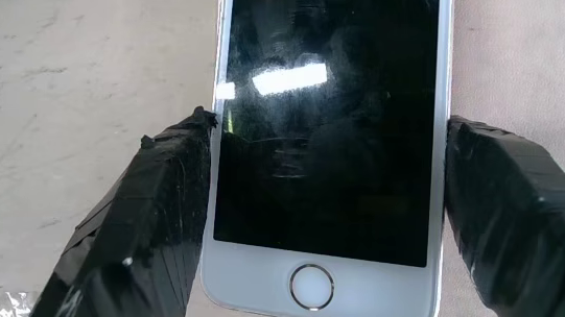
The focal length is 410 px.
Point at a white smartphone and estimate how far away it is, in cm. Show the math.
Position in the image: (332, 105)
Opposite edges: (217, 81), (448, 93)
Apparent size = √((448 - 217)² + (93 - 81)²) = 231 px
Physical size ≈ 5.5 cm
Distance from the camera = focal length × physical size / apparent size = 410 × 5.5 / 231 = 9.8 cm
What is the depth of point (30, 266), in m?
0.12
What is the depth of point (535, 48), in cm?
9.9
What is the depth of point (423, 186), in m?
0.09
